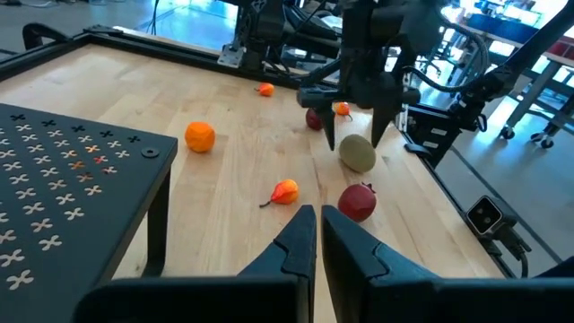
(1) Where along the depth axis is pixel 558,252, counting from the camera?
Solution: 197.4 cm
(2) which of pixel 272,130 and pixel 539,160 does the camera see from farther away
Solution: pixel 539,160
(3) How much distance lies between pixel 539,160 and pixel 272,130, point to point?
Solution: 407.2 cm
(4) Can you tell me which is farther away, pixel 369,101 or pixel 93,273?
Solution: pixel 369,101
(5) What is the direct line distance between pixel 435,186 and pixel 369,101?
Solution: 22.2 cm
